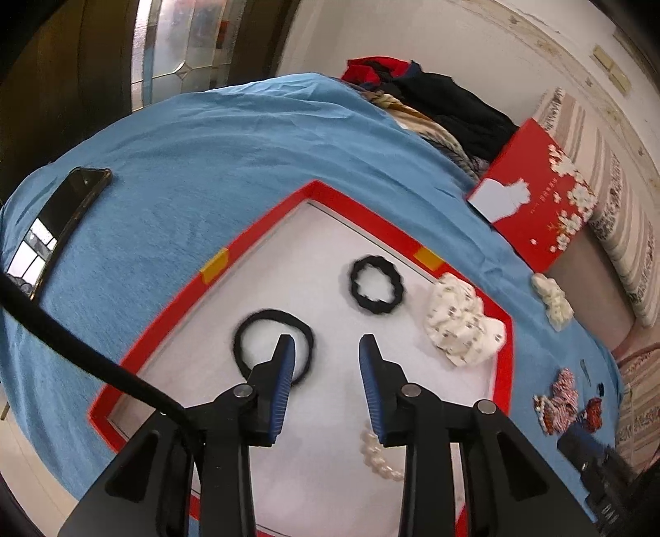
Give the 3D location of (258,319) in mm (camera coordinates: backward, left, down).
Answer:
(-162, 47, 28)

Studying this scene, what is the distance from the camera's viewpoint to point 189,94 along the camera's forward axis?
0.297m

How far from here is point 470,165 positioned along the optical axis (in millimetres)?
473

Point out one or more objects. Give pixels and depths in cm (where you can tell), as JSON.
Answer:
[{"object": "cream patterned scrunchie", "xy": [464, 326], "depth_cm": 17.5}, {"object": "wavy black scrunchie", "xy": [376, 289], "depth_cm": 21.2}, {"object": "red-rimmed tray", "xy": [256, 236], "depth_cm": 18.7}, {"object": "thin black hair tie", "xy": [307, 331]}]

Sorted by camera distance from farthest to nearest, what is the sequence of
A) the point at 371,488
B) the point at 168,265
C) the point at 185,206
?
the point at 185,206 > the point at 168,265 > the point at 371,488

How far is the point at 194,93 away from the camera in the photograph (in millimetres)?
301

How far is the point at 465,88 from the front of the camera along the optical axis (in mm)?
539

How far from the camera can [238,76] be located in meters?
0.648

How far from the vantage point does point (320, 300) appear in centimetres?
18.8

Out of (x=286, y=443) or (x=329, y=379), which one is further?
(x=329, y=379)

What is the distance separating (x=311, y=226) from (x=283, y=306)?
0.286 ft

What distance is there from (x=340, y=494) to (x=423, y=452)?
11.2 cm

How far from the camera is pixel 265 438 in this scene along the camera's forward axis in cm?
5.9

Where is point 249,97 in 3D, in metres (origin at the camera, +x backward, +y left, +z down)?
(-0.335, 0.132, -0.302)

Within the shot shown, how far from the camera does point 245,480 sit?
0.041 meters

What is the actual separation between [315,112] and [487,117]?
0.473 m

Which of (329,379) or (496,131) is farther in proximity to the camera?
(496,131)

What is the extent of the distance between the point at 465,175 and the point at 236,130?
443mm
